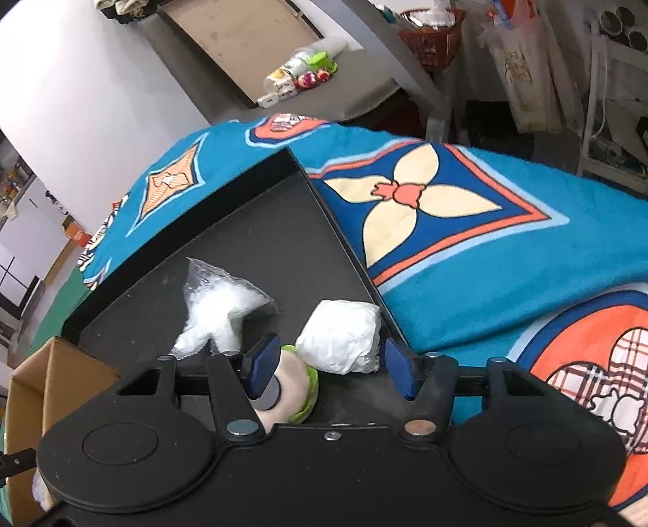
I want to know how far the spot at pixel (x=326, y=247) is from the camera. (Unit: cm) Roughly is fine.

It's about 22 cm away.

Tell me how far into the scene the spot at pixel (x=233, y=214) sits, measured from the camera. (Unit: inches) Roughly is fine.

Close to 11 in.

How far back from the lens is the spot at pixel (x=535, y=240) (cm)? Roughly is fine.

Roughly 16 cm.

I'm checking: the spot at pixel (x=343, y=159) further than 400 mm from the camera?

Nope

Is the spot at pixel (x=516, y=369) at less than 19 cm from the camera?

Yep

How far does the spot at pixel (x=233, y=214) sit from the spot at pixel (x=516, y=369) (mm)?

265 mm or so.

